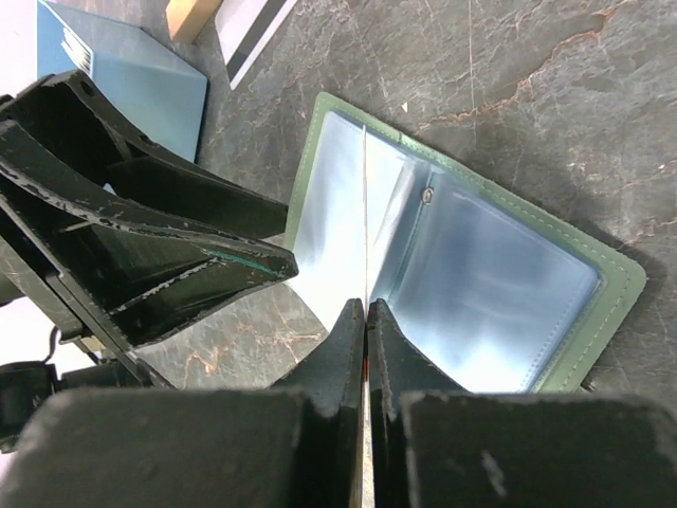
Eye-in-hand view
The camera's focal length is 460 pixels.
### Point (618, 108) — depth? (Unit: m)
roughly 0.120 metres

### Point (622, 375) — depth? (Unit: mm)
roughly 126 millimetres

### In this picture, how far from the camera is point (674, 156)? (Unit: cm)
roughly 11.0 centimetres

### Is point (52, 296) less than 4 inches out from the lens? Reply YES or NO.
NO

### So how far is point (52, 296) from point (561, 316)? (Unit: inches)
roughly 7.5 inches

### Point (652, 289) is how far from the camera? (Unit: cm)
roughly 11.7 centimetres

